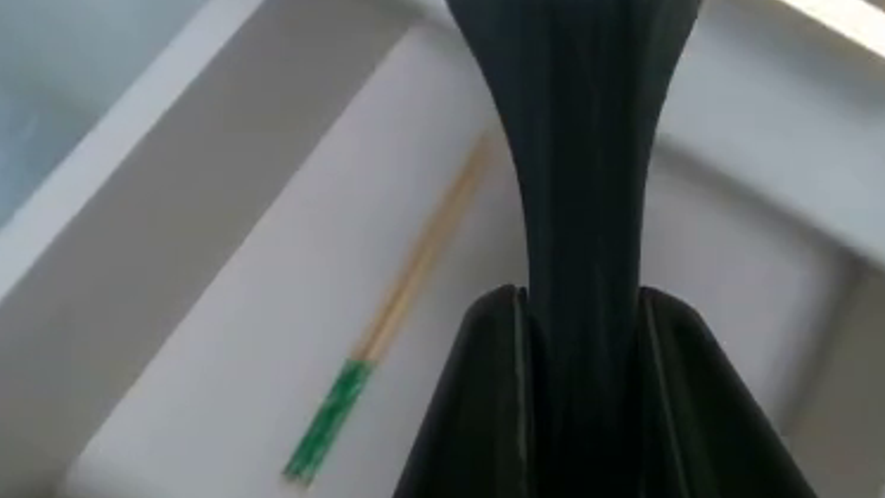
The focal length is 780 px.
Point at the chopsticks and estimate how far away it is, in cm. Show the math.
Pixel: (371, 345)
Edge pixels: (293, 483), (490, 139)
Apparent size = √((490 − 293)² + (483 − 139)²) = 396 px
True size ≈ 23.4 cm
Distance = focal length × true size / apparent size = 780 × 23.4 / 396 = 46.1 cm
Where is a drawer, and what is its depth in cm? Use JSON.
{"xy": [51, 311], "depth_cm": 30.8}
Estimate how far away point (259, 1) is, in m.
0.324
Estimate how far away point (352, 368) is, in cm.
43.7
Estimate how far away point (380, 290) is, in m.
0.452
